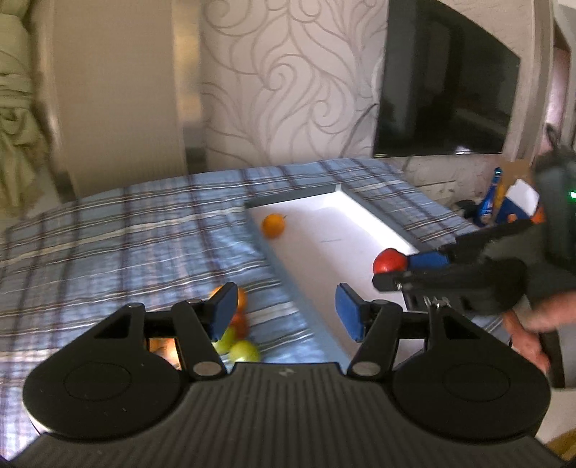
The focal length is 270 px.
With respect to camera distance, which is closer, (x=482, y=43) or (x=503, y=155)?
(x=482, y=43)

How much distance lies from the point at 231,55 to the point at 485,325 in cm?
69.5

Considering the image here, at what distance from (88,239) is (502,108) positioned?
1.538 meters

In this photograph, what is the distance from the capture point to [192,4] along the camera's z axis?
0.379 meters

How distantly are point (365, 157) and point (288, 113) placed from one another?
0.309 meters

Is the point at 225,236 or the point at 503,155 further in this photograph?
the point at 503,155

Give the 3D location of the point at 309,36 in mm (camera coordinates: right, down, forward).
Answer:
(58, -482, 559)

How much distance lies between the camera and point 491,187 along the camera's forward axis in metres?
1.030

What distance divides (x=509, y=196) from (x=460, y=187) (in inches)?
12.15

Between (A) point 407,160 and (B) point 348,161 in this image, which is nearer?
(B) point 348,161

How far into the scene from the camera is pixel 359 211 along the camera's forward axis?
0.422 m

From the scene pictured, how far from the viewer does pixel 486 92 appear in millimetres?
763

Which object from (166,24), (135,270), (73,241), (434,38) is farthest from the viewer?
(434,38)

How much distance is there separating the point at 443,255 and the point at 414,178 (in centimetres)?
86.6

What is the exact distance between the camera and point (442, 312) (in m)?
0.084

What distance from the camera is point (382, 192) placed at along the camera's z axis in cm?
52.6

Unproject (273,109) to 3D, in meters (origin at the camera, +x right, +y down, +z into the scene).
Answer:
(-0.034, -0.300, 0.644)

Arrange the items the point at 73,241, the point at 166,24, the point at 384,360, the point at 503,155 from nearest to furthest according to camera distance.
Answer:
1. the point at 384,360
2. the point at 73,241
3. the point at 166,24
4. the point at 503,155

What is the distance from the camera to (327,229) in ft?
1.341

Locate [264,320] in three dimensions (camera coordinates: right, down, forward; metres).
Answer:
(-0.024, 0.100, 0.274)

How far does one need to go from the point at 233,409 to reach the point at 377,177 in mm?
594

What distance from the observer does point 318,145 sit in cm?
75.2

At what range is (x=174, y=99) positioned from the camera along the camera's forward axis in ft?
1.620
